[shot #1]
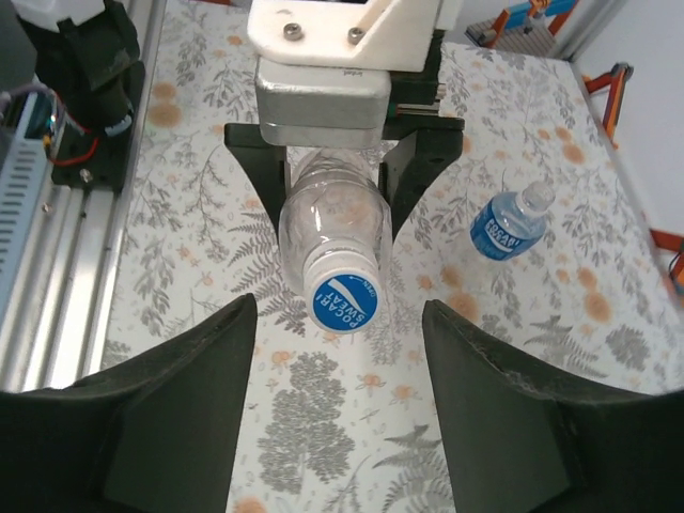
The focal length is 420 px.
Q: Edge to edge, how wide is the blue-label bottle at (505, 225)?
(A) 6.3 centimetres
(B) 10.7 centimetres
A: (A)
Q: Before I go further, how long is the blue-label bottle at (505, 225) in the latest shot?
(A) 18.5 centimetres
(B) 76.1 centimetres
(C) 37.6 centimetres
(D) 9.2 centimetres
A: (D)
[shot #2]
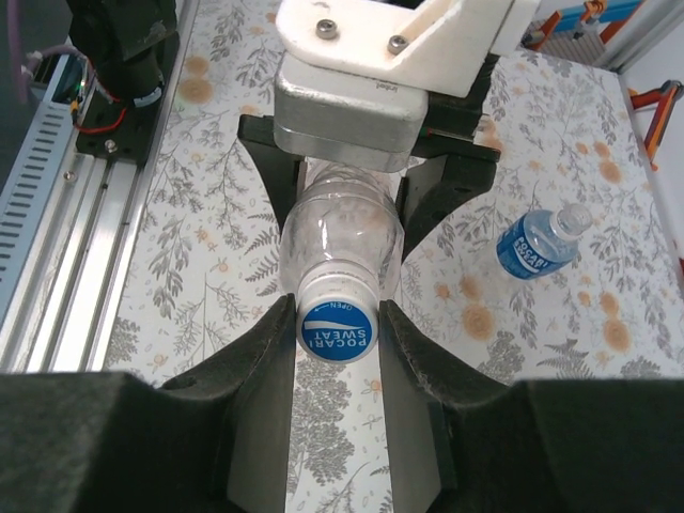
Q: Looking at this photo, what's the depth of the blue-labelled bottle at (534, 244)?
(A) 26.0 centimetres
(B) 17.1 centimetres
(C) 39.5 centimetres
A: (C)
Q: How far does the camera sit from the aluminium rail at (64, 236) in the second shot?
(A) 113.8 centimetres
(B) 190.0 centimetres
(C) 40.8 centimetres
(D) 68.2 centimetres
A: (C)
